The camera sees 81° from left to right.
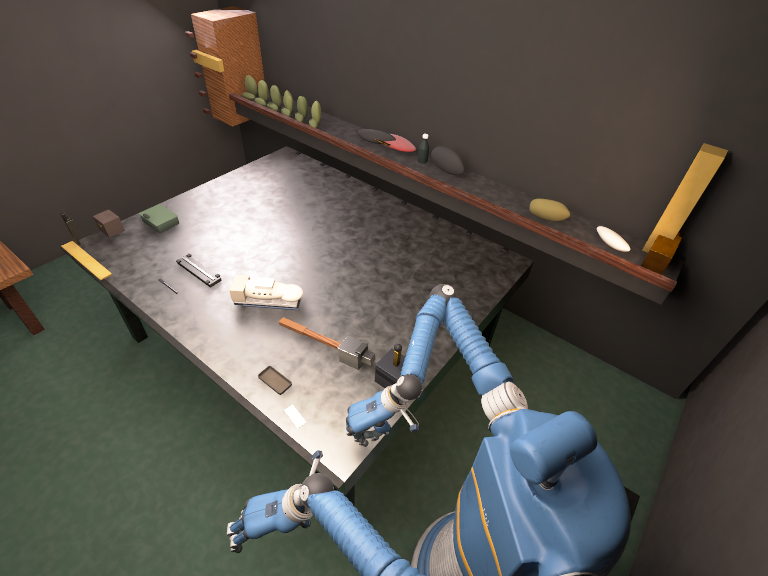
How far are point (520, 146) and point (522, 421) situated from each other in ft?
5.86

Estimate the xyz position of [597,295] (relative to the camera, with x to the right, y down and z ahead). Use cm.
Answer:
(132.9, 4.7, 278.4)

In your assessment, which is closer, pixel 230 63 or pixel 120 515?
pixel 120 515

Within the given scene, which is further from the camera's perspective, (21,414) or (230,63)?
(230,63)

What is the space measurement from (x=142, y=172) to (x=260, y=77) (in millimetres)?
1252

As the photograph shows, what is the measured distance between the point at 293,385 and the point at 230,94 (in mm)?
2602

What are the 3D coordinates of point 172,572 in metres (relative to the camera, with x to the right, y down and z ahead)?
(-0.954, 1.283, 2.018)

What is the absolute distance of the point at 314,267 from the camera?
2.38 m

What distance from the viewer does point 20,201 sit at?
3.11m

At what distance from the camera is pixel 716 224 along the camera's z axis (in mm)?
2172

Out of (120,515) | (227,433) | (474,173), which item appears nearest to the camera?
(120,515)

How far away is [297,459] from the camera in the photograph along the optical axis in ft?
7.95

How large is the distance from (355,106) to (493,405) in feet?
8.14

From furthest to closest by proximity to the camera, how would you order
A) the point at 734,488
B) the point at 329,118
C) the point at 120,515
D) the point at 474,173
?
the point at 329,118, the point at 474,173, the point at 120,515, the point at 734,488

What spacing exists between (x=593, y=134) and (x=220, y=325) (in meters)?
2.08

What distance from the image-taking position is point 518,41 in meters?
2.29

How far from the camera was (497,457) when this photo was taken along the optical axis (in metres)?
1.34

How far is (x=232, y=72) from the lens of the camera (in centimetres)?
338.4

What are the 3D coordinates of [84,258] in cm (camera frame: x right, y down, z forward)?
(-155.6, -15.3, 232.5)

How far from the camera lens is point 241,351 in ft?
6.43

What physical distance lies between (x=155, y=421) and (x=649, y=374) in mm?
3013

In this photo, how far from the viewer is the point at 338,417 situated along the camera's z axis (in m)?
1.75

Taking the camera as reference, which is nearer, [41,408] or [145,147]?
[41,408]
